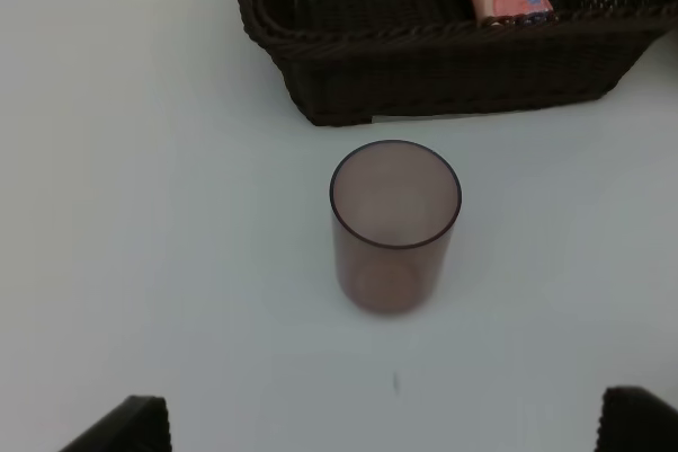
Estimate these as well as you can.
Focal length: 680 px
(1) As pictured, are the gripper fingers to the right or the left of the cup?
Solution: Left
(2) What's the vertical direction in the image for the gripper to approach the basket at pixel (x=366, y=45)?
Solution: Up
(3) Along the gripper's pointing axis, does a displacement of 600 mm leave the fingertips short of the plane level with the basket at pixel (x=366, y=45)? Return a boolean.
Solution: False
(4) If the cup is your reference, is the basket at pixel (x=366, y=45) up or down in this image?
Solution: Up
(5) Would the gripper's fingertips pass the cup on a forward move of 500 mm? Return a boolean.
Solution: True
